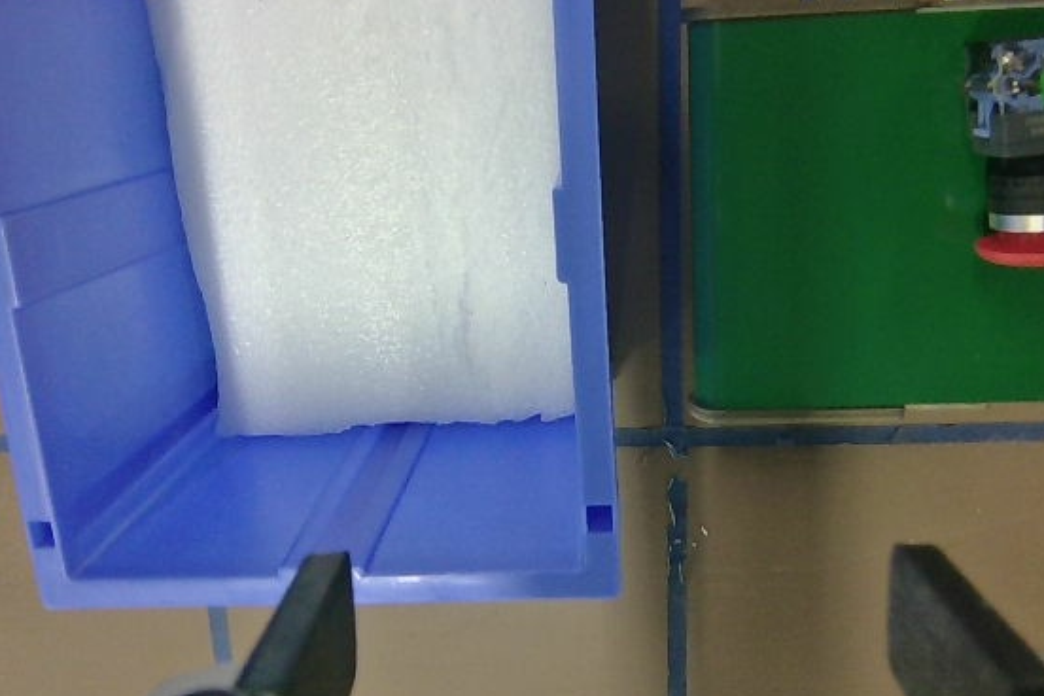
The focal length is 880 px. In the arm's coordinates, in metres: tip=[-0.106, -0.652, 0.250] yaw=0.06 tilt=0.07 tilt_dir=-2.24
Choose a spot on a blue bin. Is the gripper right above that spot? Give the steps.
Blue bin: pixel (152, 511)
Spot straight below the gripper: (606, 376)
Offset right in the picture ≈ -0.179 m
Offset up in the picture ≈ -0.071 m
Picture right, in the arm's axes = (cos(yaw), sin(yaw)) = (cos(0.06), sin(0.06)) = (0.998, 0.060)
Picture up, in the arm's axes = (-sin(yaw), cos(yaw)) = (-0.060, 0.998)
Move = offset right × picture right + offset up × picture up = -0.179 × (0.998, 0.060) + (-0.071) × (-0.060, 0.998) = (-0.174, -0.082) m
Target = tip + move = (-0.106, -0.652) + (-0.174, -0.082) = (-0.280, -0.734) m
Length of the move = √((-0.174)² + (-0.082)²) = 0.192 m
Lined up (within 0.02 m)? 0.192 ≥ 0.02, so no
